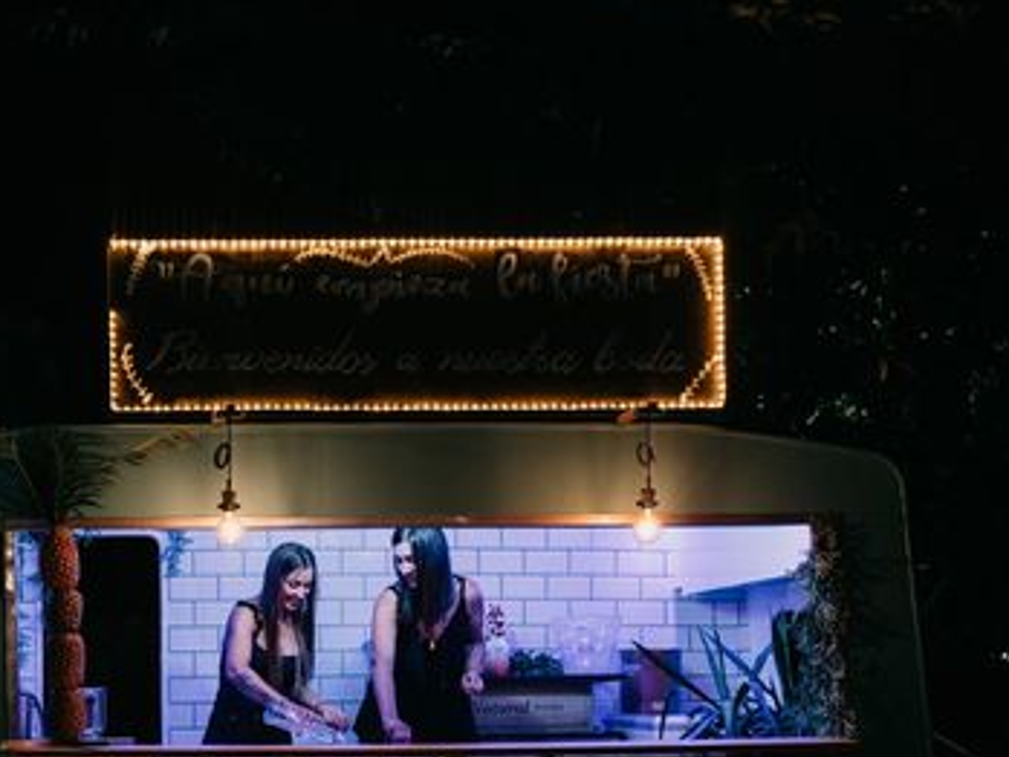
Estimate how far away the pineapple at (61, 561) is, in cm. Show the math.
Endpoints: (58, 524), (63, 591)
True size ≈ 27.1 cm
Apparent size = √((63 - 58)² + (591 - 524)²) = 67 px
Focal length ≈ 1890 px
Depth = focal length × true size / apparent size = 1890 × 27.1 / 67 = 764.5 cm
